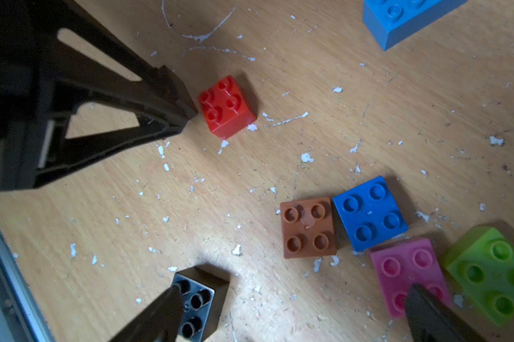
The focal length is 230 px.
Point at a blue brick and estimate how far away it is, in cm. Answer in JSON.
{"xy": [366, 205], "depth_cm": 13.5}
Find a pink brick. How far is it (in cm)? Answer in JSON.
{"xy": [406, 264], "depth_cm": 12.5}
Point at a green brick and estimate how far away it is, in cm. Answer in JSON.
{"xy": [494, 272], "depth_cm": 11.6}
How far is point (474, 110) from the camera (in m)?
0.149
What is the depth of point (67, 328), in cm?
18.7
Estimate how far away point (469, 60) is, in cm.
15.6
